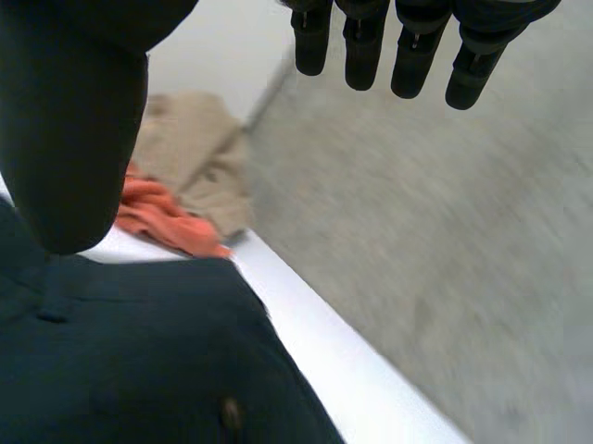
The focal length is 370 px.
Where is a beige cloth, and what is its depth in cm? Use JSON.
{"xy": [190, 157], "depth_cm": 62.3}
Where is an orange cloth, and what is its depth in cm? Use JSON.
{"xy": [162, 217], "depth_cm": 47.2}
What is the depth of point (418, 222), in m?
0.645
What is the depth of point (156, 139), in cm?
61.6
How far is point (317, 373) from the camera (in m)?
0.438
